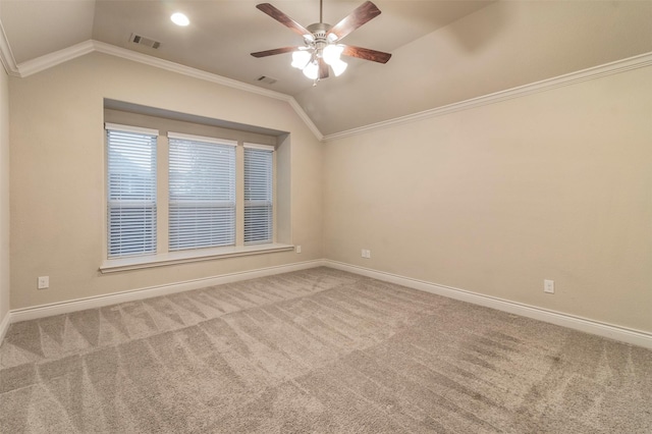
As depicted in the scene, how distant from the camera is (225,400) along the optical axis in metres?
1.80

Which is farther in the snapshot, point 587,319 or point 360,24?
point 587,319

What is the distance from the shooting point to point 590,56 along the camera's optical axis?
103 inches

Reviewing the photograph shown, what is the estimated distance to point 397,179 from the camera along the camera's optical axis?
4.36 m

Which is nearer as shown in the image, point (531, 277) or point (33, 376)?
point (33, 376)

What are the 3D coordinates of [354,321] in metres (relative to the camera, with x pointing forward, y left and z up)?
(3.00, -0.29, -1.09)

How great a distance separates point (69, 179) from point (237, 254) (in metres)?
2.19

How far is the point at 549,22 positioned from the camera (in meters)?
2.50

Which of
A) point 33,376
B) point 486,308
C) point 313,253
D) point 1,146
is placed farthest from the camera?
point 313,253

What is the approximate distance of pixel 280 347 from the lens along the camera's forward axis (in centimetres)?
246

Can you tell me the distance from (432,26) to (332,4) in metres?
1.05

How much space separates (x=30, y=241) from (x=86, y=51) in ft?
7.02

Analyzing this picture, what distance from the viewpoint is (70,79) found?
3.15 metres

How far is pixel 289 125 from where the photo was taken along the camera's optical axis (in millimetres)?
5008

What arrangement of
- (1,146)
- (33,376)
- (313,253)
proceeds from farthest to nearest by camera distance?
(313,253) > (1,146) > (33,376)

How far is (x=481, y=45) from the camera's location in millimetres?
2896

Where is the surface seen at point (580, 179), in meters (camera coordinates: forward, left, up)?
(2.80, -2.47, 0.36)

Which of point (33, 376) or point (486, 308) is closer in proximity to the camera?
point (33, 376)

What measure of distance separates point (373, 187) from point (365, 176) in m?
0.26

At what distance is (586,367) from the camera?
7.16 feet

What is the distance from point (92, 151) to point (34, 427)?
2777mm

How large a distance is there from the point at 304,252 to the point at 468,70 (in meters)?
3.69

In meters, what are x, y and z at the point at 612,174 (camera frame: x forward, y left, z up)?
(2.64, -2.62, 0.39)
